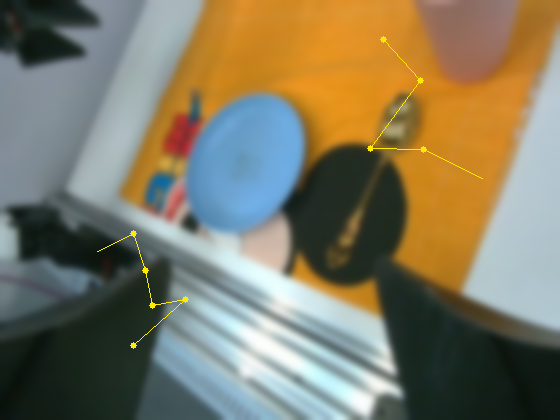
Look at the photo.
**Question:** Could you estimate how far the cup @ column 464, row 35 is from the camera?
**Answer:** 29.0 cm.

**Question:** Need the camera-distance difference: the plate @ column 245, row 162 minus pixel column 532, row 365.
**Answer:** 43.0 cm.

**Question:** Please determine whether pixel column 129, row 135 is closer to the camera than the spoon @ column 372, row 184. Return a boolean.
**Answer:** False

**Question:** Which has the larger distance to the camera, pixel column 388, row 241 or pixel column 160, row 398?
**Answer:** Pixel column 160, row 398.

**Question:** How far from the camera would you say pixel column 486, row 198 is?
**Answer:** 32.2 cm.

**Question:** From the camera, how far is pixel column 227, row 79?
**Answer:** 55.6 cm.

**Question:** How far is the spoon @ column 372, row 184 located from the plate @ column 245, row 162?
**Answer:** 18.9 cm.

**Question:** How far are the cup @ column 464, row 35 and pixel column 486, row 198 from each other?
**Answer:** 14.6 cm.

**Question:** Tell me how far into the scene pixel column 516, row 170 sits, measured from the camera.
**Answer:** 31.8 cm.

